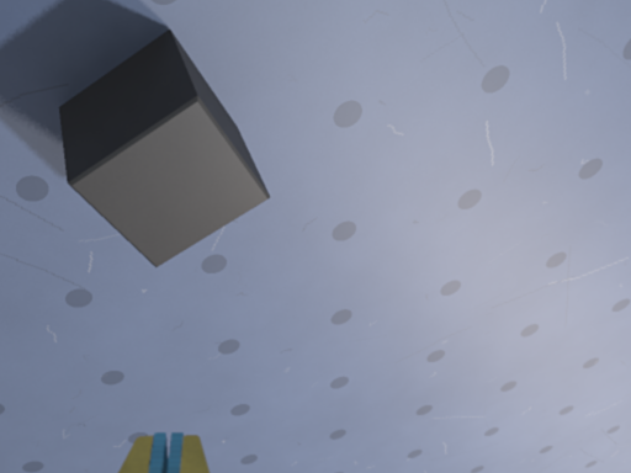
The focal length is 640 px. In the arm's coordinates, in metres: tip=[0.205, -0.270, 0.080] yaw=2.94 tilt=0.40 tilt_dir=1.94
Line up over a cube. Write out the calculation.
Cube: at (158, 153)
Going straight down, the gripper lands at: (119, 199)
Offset right in the picture ≈ 0.011 m
Offset up in the picture ≈ 0.012 m
Picture right, in the arm's axes = (cos(yaw), sin(yaw)) = (cos(2.94), sin(2.94)) = (-0.980, 0.200)
Picture up, in the arm's axes = (-sin(yaw), cos(yaw)) = (-0.200, -0.980)
Move = offset right × picture right + offset up × picture up = 0.011 × (-0.980, 0.200) + 0.012 × (-0.200, -0.980) = (-0.013, -0.010) m
Goal = tip + move = (0.205, -0.270) + (-0.013, -0.010) = (0.192, -0.280) m
Distance to move = √((-0.013)² + (-0.010)²) = 0.016 m
Lined up before moving (within 0.02 m)? 0.016 < 0.02, so yes
